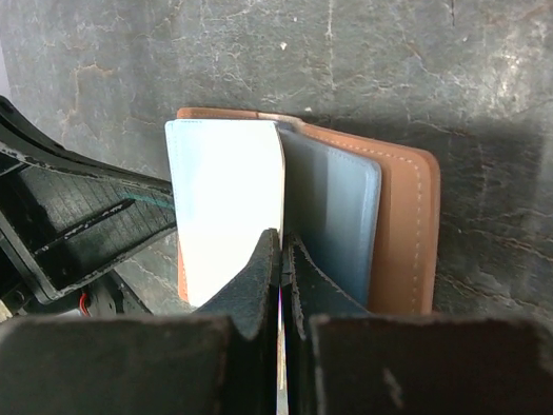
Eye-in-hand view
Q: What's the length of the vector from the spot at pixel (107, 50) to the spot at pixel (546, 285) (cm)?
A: Around 27.8 cm
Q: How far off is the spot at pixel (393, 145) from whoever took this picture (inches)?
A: Around 4.5 in
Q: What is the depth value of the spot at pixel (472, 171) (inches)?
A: Around 4.4 in
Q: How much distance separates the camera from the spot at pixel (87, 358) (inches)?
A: Around 1.3 in
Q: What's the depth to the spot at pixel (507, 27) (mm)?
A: Around 96 mm
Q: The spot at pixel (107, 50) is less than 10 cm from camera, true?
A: No
